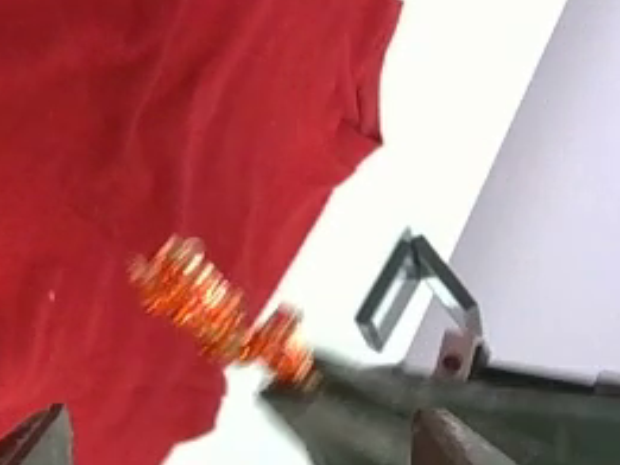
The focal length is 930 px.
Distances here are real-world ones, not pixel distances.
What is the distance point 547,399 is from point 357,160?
0.31 m

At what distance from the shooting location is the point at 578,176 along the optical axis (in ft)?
2.81

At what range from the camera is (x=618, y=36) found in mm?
863

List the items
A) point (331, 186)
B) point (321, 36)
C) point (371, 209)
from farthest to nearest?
point (371, 209) > point (331, 186) > point (321, 36)

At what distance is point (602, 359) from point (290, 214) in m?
0.45

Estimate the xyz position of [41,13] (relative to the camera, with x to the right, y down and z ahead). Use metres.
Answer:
(-0.081, -0.066, 0.279)

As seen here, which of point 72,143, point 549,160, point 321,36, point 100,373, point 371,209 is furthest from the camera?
point 549,160

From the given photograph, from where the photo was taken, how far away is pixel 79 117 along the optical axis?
31.1cm

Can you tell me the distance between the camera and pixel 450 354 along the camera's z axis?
27.5 centimetres

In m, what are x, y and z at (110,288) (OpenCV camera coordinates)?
(-0.080, 0.022, 0.365)

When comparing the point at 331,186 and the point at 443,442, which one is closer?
the point at 443,442

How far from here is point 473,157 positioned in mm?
760

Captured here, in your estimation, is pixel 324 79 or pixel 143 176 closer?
pixel 143 176

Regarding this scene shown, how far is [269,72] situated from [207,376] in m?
0.15

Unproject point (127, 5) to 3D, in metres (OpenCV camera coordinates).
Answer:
(-0.061, -0.076, 0.312)

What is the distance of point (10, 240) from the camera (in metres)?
0.30

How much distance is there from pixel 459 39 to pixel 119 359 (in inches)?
13.36

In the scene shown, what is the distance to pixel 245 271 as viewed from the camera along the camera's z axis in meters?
0.46

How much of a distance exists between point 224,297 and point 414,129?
1.458 feet

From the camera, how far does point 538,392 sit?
0.22 m

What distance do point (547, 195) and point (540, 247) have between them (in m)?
0.05

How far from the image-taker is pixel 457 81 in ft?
2.13

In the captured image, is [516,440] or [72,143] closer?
[516,440]
